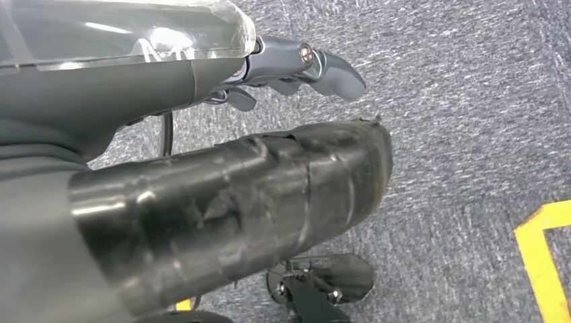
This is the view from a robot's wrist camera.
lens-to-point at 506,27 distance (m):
0.246
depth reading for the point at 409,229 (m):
0.264
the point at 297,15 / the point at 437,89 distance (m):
0.155
